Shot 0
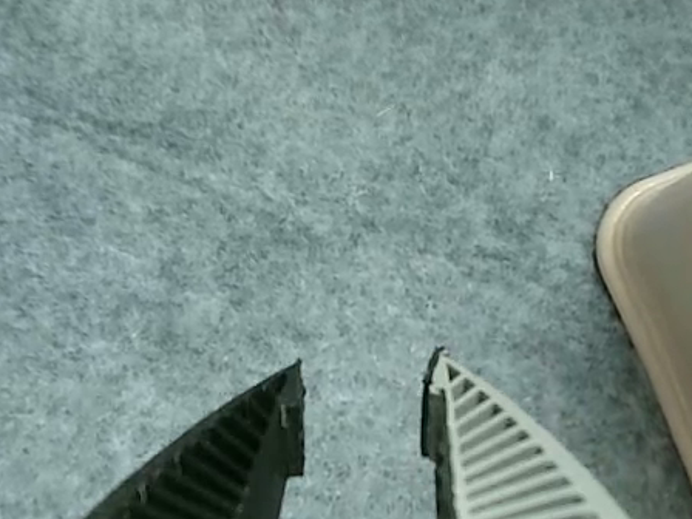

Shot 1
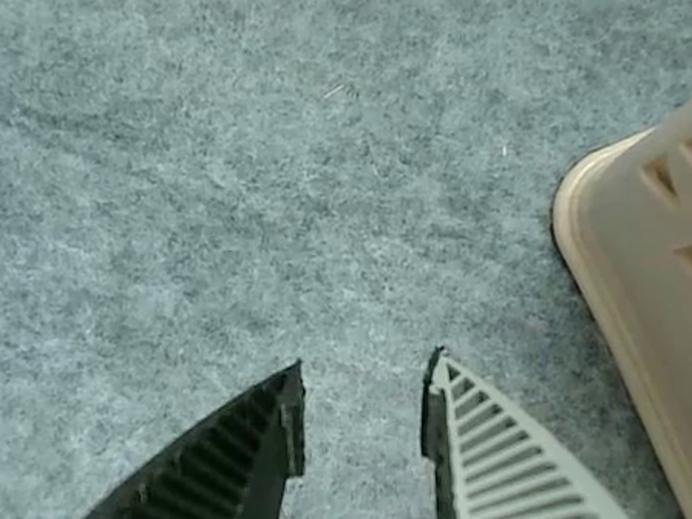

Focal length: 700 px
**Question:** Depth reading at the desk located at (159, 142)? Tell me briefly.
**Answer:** Maybe 16.9 cm.

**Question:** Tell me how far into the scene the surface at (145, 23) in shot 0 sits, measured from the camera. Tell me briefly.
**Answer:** Approximately 17.6 cm.

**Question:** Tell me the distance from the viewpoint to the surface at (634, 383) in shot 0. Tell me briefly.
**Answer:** Estimated at 16.5 cm.

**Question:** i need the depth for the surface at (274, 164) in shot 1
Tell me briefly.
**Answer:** The depth is 16.8 cm.

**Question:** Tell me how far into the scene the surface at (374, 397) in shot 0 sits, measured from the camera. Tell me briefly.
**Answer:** Depth: 16.4 cm.

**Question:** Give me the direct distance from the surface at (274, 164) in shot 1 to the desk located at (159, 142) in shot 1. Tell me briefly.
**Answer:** Around 2.8 cm.

